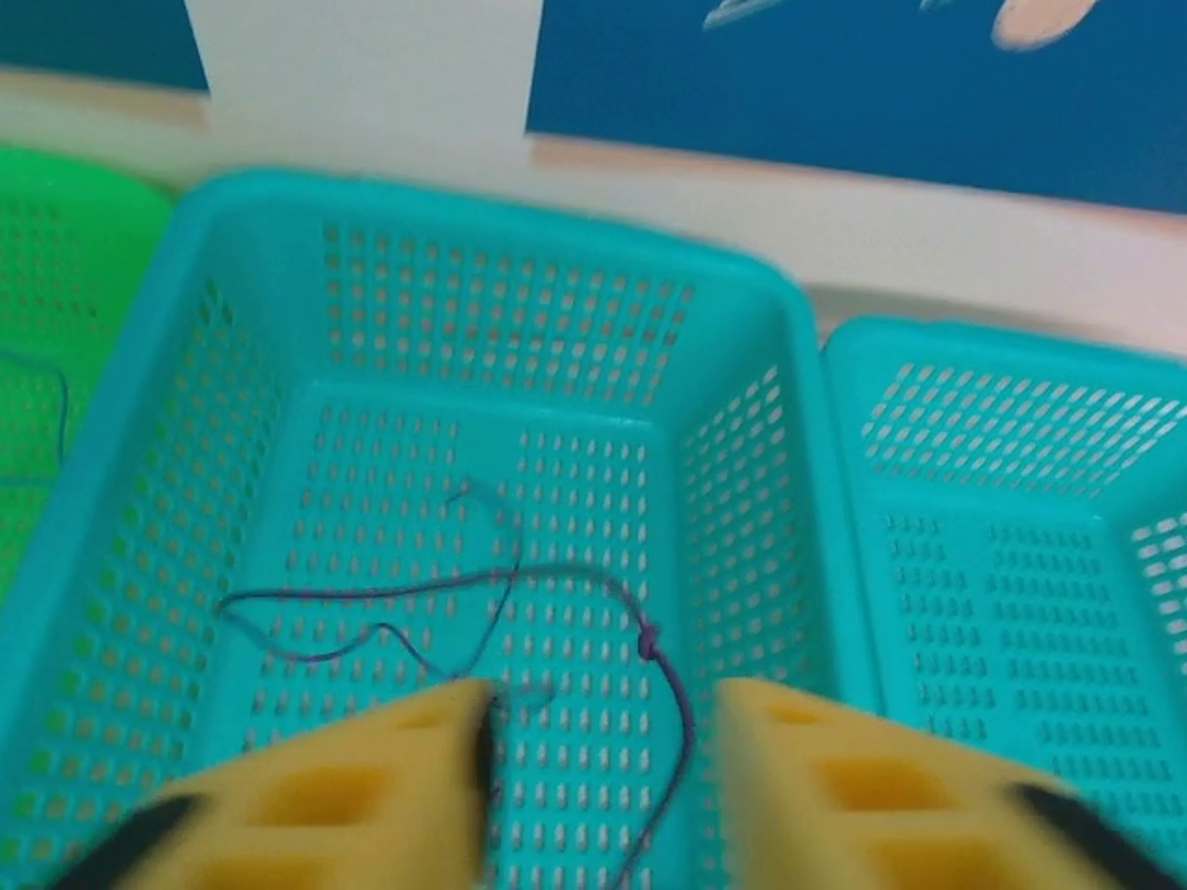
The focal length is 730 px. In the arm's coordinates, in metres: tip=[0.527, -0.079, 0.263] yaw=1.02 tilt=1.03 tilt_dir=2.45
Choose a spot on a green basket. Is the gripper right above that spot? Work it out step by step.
Green basket: at (80, 223)
Where the gripper would land: (479, 843)
Offset right in the image ≈ -0.186 m
Offset up in the image ≈ 0.217 m
Image right, in the arm's axes = (cos(yaw), sin(yaw)) = (cos(1.02), sin(1.02)) = (0.523, 0.852)
Image up, in the arm's axes = (-sin(yaw), cos(yaw)) = (-0.852, 0.523)
Move = offset right × image right + offset up × image up = -0.186 × (0.523, 0.852) + 0.217 × (-0.852, 0.523) = (-0.282, -0.045) m
Goal = tip + move = (0.527, -0.079) + (-0.282, -0.045) = (0.245, -0.124) m
Length of the move = √((-0.282)² + (-0.045)²) = 0.286 m
Lined up (within 0.02 m)? 0.286 ≥ 0.02, so no
